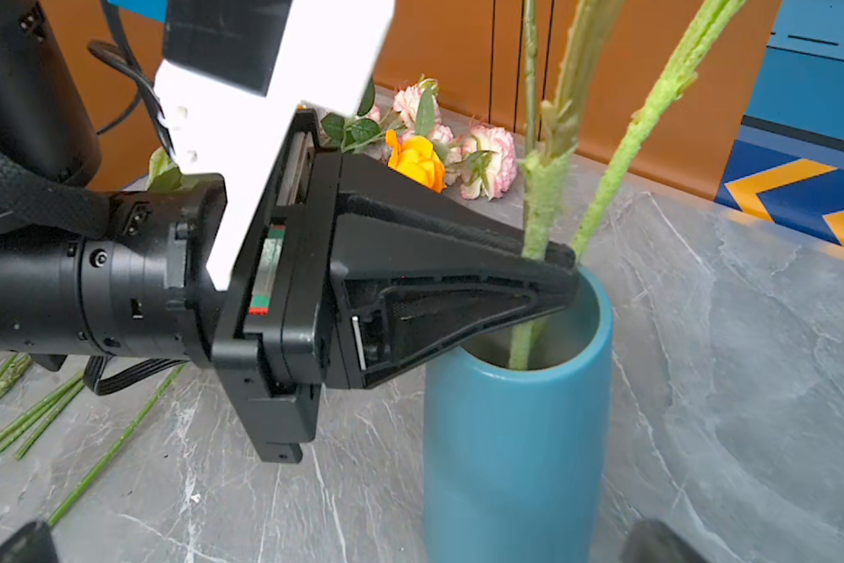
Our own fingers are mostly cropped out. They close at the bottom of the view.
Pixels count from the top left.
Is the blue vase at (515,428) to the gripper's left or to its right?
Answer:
From what I can see, right.
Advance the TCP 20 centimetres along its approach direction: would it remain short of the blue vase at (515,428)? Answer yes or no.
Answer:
No.
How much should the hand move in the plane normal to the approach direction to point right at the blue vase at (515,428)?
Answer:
The gripper should go 7.0 centimetres right and 7.8 centimetres down.
